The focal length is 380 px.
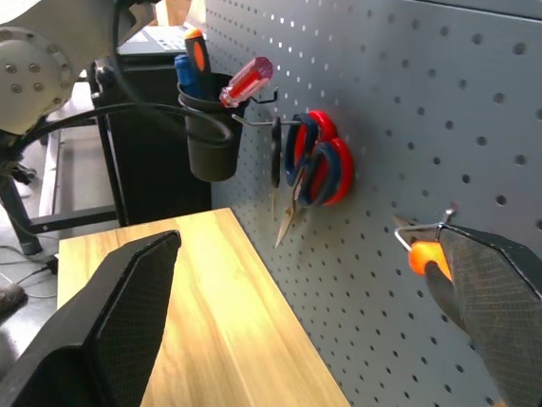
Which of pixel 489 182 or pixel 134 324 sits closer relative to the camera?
pixel 134 324

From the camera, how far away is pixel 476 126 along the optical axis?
20.9 cm

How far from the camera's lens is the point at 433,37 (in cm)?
22.1

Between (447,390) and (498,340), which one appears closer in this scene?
(498,340)

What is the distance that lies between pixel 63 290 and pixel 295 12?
1.509 ft

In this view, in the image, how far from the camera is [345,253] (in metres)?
0.37

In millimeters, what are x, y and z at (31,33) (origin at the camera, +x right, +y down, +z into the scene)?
(-145, -103, 228)

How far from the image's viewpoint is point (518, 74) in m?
0.18

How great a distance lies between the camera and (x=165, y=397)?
1.332 feet

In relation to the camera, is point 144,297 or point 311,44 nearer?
point 144,297

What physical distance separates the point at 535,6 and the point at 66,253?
2.042 feet

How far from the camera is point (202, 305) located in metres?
0.51

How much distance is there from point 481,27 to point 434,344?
0.21 metres

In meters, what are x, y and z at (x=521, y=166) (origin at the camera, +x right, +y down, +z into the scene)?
(0.129, -0.019, 0.191)

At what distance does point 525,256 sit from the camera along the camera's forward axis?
76mm

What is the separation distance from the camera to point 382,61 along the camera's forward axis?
26.5 cm

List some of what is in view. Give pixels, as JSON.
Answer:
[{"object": "dark cabinet", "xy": [146, 141]}, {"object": "black cup", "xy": [210, 122]}]

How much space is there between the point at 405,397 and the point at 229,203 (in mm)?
478
